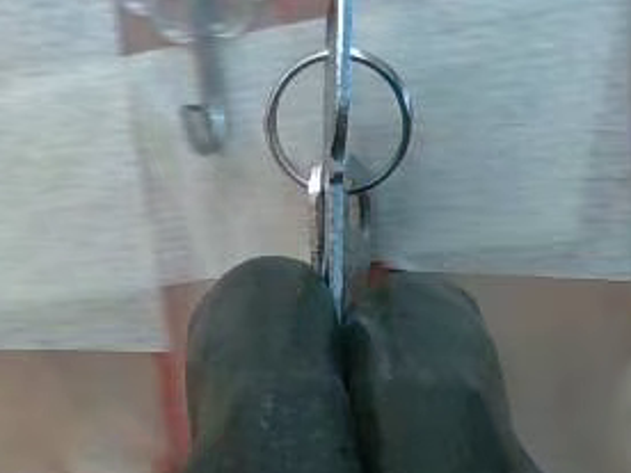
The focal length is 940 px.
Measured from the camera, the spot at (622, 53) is 112 mm away.
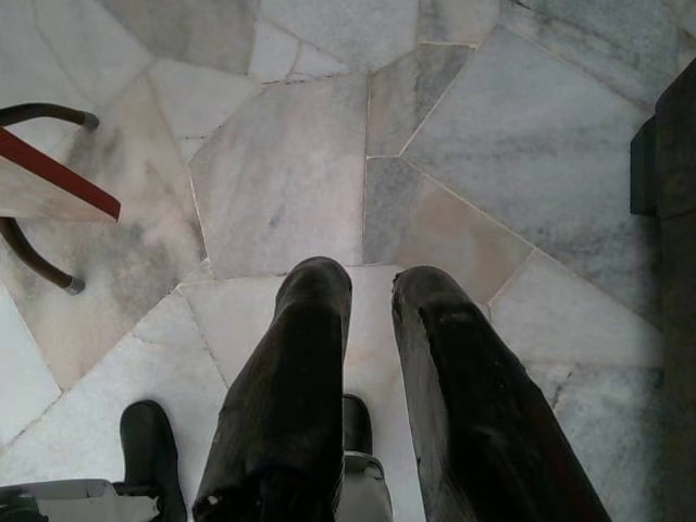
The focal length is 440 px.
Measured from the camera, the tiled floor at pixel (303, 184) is 686 mm away.
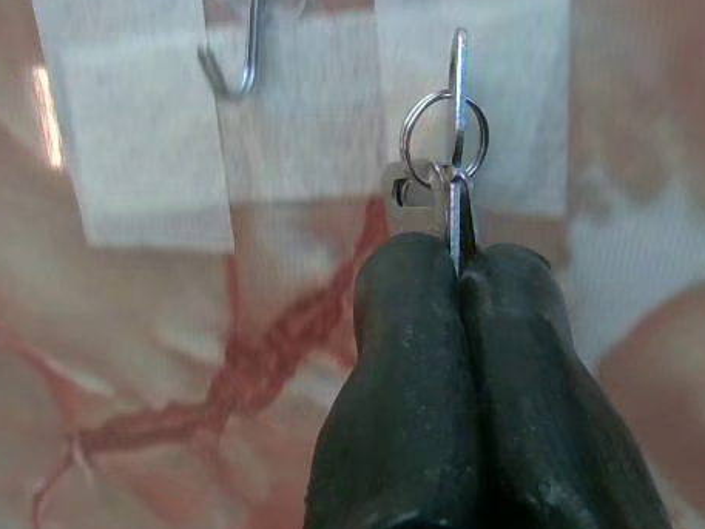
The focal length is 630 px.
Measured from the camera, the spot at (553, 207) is 113 mm away.
